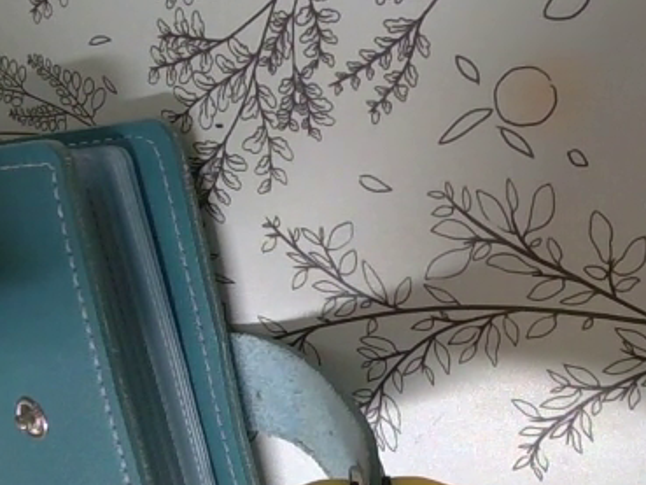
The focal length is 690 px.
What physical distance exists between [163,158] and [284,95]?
0.079ft

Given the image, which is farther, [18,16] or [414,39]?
[18,16]

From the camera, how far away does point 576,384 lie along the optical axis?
0.108 meters

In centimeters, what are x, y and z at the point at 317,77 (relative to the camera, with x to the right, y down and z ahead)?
(-0.1, -2.7, 11.2)

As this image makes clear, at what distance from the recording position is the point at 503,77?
0.099 metres

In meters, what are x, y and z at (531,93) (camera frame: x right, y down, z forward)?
(0.030, -0.022, 0.098)

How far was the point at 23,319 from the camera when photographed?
5.11 inches

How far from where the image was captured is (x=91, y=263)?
0.390 feet

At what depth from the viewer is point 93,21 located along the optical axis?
0.127 meters

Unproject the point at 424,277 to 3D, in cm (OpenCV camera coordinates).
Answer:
(1.7, 0.6, 11.4)

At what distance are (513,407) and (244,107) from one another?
69 millimetres

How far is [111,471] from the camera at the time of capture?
13.0cm

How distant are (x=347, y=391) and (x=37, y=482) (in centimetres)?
7.0

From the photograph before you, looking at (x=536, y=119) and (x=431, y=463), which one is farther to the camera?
(x=431, y=463)

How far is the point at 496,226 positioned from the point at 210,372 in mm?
59

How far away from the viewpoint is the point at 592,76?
0.094 meters

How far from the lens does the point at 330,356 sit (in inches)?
4.99

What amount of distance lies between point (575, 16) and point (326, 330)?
6.7 centimetres

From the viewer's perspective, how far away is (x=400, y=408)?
12.4 centimetres

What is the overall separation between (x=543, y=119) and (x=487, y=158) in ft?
0.033
